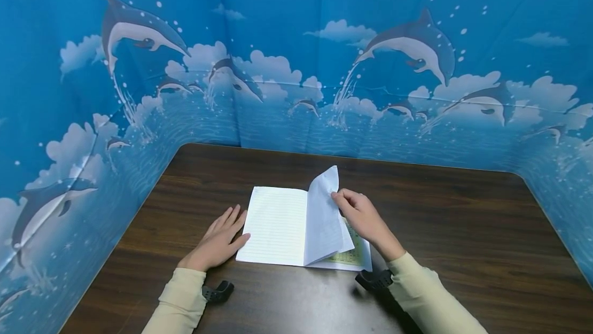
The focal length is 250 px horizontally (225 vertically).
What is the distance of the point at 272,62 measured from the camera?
1.769 feet

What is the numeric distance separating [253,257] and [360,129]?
43.9 cm

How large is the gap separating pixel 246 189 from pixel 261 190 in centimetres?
4.1

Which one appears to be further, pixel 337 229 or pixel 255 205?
pixel 255 205

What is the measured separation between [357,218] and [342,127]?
12.75 inches

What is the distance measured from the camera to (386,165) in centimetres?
75.8

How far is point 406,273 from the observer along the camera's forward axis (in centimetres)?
40.0

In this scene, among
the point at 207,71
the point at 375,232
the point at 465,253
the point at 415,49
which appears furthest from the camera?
the point at 207,71

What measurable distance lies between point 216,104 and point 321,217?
17.50 inches

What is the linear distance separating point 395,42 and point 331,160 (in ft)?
1.211

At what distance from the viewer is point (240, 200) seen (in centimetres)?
63.5

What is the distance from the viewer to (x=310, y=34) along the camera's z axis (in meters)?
0.484

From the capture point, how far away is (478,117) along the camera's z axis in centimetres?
58.6

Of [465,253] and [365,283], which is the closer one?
[365,283]

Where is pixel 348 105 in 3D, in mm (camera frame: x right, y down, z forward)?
(130, -170, 625)

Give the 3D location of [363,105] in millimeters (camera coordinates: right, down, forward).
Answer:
(163, -165, 616)

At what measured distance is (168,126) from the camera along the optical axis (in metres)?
0.691

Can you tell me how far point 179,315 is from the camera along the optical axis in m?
0.409

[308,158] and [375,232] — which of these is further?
[308,158]

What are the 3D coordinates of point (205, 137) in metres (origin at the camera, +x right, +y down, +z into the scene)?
(-0.288, -0.103, 0.799)

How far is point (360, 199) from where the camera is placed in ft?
1.536

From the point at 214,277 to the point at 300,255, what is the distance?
0.601ft

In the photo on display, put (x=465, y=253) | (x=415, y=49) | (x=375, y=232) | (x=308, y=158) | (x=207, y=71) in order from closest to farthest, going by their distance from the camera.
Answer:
(x=375, y=232) → (x=415, y=49) → (x=465, y=253) → (x=207, y=71) → (x=308, y=158)
